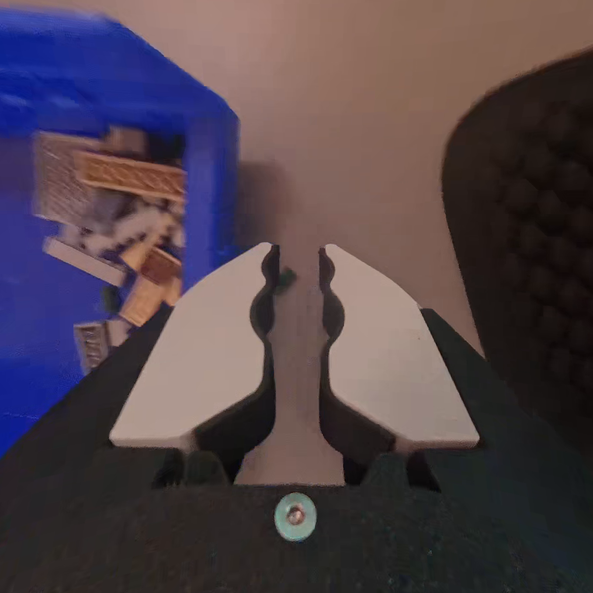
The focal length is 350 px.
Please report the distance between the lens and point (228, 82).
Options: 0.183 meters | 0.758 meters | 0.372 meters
0.183 meters
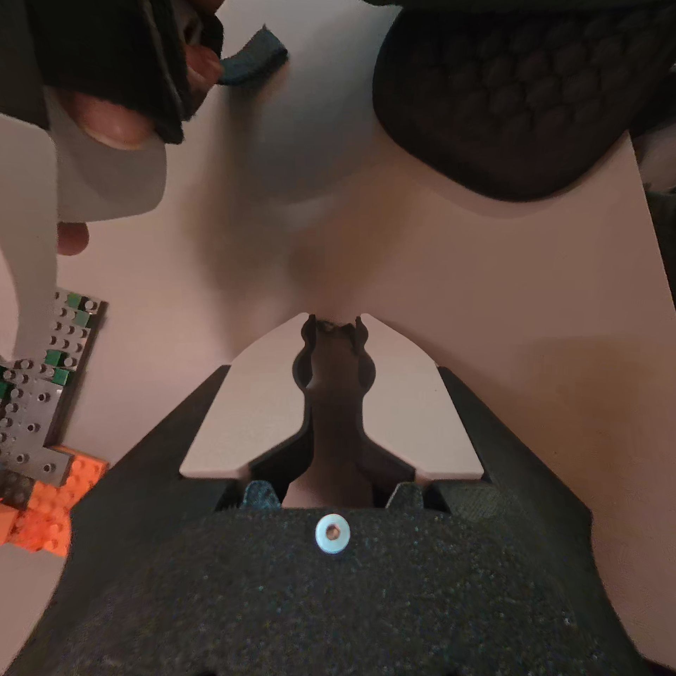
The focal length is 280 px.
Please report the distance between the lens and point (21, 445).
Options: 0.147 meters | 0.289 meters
0.147 meters
